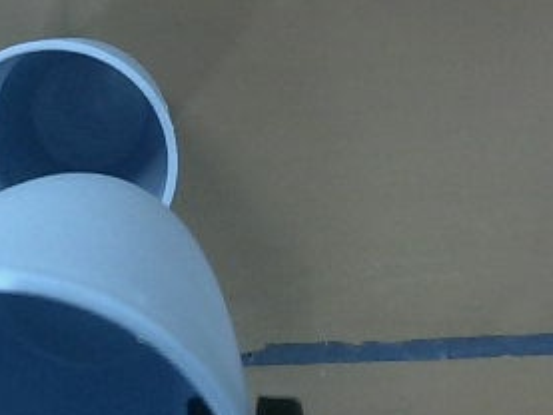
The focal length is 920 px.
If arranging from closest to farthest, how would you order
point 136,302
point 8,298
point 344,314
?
point 136,302
point 8,298
point 344,314

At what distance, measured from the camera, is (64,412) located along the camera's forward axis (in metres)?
0.214

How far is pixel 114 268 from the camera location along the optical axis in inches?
5.63

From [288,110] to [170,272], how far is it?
9.24 inches

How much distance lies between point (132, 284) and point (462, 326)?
0.983 feet

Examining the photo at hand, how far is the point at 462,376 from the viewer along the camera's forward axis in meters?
0.426

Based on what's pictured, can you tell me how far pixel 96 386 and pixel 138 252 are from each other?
3.01 inches

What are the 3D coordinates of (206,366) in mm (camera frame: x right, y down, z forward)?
(-10, 22, 133)

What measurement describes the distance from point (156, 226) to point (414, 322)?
0.807 feet

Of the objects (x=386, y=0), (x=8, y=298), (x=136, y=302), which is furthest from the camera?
(x=386, y=0)

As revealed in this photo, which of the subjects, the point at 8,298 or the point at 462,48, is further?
the point at 462,48

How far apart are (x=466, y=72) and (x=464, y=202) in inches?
2.19

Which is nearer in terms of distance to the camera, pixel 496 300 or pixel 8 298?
pixel 8 298

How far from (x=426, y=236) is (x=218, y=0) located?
0.441 feet

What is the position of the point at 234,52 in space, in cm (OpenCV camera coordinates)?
(-1.7, -6.4, 38.1)

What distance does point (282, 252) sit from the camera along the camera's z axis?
40.6cm

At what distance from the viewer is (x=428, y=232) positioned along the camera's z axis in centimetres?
40.7

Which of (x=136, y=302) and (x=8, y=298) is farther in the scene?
(x=8, y=298)

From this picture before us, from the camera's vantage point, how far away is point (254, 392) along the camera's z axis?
422 mm

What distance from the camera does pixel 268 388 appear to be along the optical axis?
1.386 ft

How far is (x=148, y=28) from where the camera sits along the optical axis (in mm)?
376

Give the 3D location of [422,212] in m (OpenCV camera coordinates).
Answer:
(0.062, 0.002, 0.404)

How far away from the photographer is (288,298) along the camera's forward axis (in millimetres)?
411
